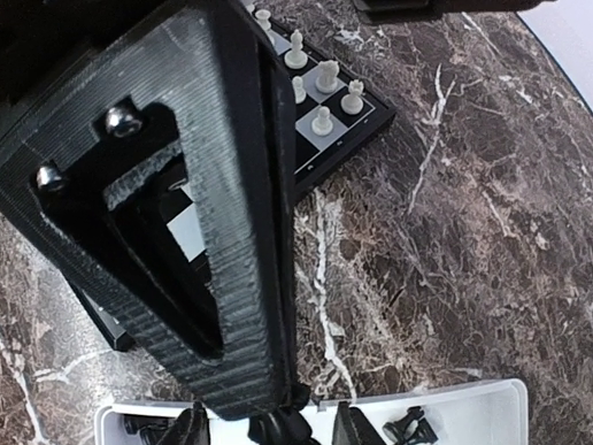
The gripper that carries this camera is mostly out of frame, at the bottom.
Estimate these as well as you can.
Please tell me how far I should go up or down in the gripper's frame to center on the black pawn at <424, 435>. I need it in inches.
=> down by 5 in
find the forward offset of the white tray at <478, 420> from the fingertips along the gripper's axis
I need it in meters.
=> 0.09 m
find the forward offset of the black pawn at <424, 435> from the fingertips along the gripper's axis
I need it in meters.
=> 0.08 m
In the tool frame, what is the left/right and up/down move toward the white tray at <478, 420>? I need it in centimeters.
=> right by 15 cm, down by 14 cm
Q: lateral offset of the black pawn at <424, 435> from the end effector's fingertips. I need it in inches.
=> right by 4 in
